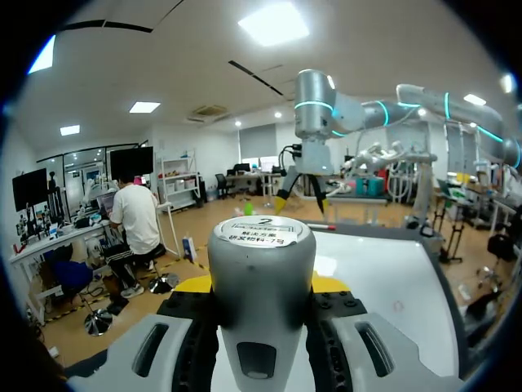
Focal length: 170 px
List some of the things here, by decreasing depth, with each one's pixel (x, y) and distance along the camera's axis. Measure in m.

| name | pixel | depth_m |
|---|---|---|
| black computer monitor | [239, 167] | 5.820 |
| black office chair | [223, 187] | 5.741 |
| white desk | [254, 175] | 5.415 |
| black computer monitor | [136, 162] | 1.664 |
| teal box | [360, 185] | 1.503 |
| teal box | [376, 185] | 1.378 |
| black office chair | [161, 283] | 1.376 |

